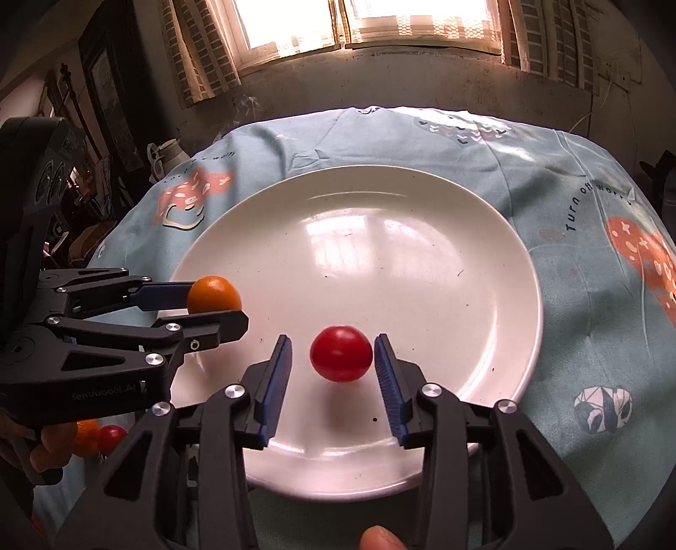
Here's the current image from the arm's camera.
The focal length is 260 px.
Order the plate at (380, 254) and the red cherry tomato at (341, 353) by distance to the camera: which is closest? Answer in a sentence.
For the plate at (380, 254) versus the red cherry tomato at (341, 353), closer to the camera is the red cherry tomato.

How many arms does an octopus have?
An octopus has eight arms.

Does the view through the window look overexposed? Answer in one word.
Yes

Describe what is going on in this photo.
A black gripper is positioned around a small red fruit that looks like a cherry tomato, above a large white plate on a blue patterned tablecloth. Another black gripper on the left holds a small orange fruit. Behind the table are a window with curtains and a worn wall.

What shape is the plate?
Round, with a smooth rim

